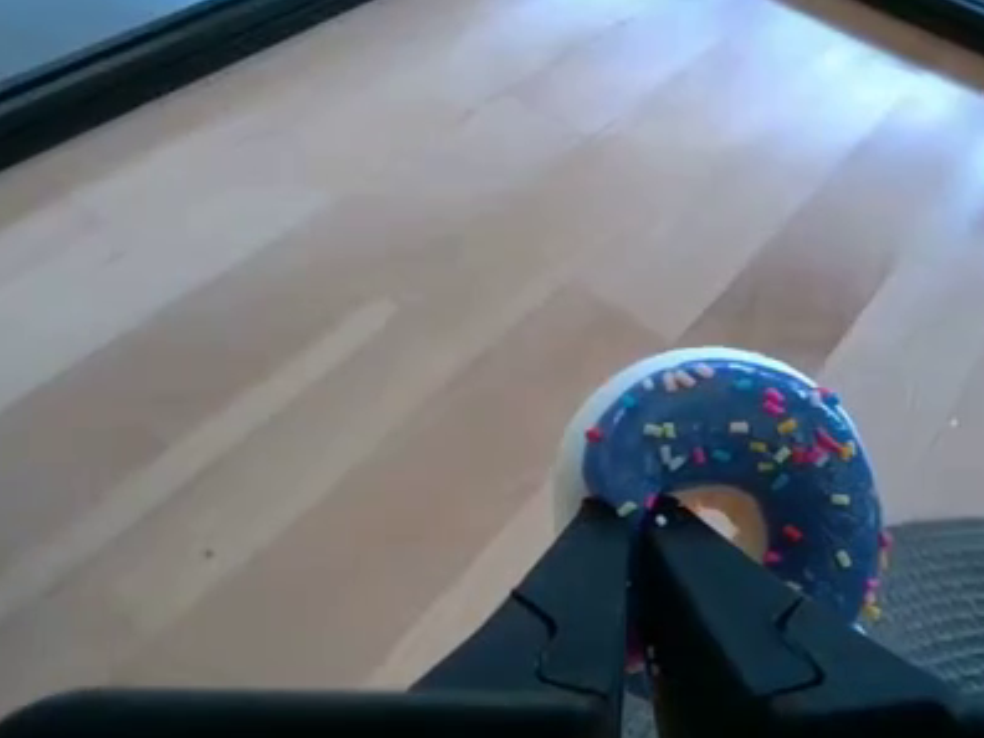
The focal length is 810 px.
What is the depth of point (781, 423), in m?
0.107
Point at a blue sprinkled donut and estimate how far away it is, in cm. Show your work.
Position in the image: (736, 468)
Opposite edges: (575, 415), (883, 512)
Size in the image = √((883 − 575)² + (512 − 415)²) = 323 px
Real size ≈ 4.4 cm
Depth = focal length × real size ÷ size in the image = 810 × 4.4 ÷ 323 = 11.0 cm
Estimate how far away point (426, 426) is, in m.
0.257
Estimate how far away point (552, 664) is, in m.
0.063
